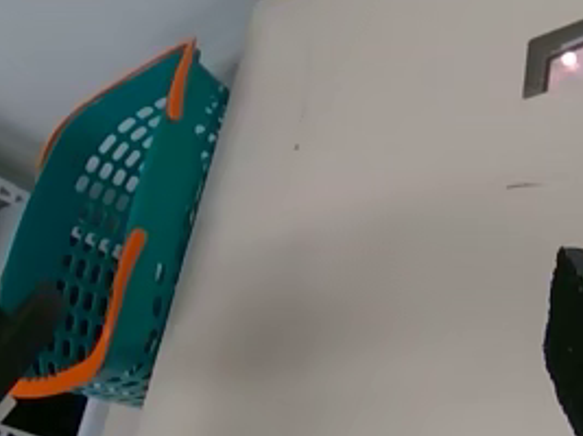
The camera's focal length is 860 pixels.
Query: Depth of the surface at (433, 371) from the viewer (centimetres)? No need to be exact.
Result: 54 centimetres.
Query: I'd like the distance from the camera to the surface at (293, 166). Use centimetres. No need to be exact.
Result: 76 centimetres.
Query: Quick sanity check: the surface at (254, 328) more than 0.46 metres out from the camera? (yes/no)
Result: Yes.
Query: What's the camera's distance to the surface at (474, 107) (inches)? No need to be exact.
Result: 25 inches.
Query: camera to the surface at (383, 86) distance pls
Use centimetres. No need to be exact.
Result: 71 centimetres.
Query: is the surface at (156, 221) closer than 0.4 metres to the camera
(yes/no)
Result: No.
